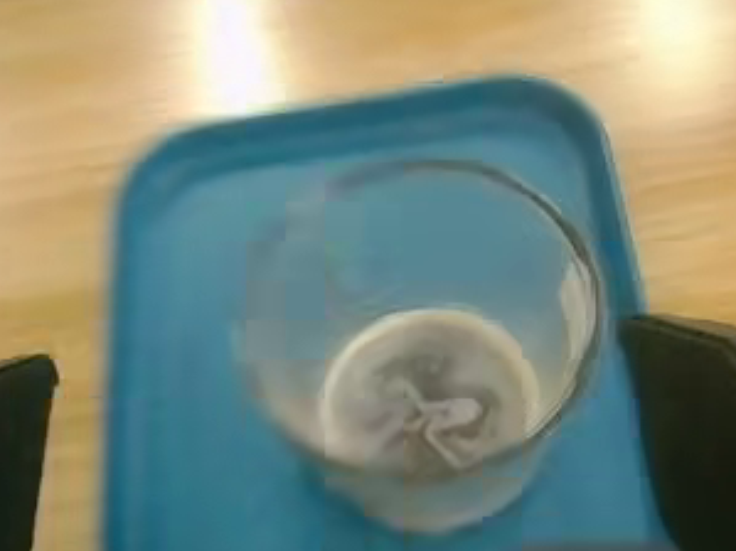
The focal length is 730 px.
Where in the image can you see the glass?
(424, 343)

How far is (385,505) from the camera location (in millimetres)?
192

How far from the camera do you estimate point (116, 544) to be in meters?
0.214

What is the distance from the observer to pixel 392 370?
22.0 cm

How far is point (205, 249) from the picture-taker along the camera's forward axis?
0.264 meters

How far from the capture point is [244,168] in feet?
0.914

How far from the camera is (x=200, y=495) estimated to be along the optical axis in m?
0.221

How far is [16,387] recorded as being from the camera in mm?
101

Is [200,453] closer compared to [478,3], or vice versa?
[200,453]

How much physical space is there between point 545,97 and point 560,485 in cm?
13.2

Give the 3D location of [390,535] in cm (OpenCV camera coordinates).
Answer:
(0.7, 7.6, 20.6)

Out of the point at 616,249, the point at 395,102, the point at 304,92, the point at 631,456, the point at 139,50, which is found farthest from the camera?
the point at 139,50

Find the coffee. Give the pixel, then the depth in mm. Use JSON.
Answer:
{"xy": [429, 392], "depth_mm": 214}

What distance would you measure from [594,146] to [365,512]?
141 mm

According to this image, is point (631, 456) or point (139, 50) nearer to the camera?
point (631, 456)

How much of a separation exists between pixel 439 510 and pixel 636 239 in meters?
0.115

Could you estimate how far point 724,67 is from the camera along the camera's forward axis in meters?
0.273

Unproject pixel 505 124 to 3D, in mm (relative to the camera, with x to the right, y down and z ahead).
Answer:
(48, -51, 269)

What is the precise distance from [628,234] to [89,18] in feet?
0.788
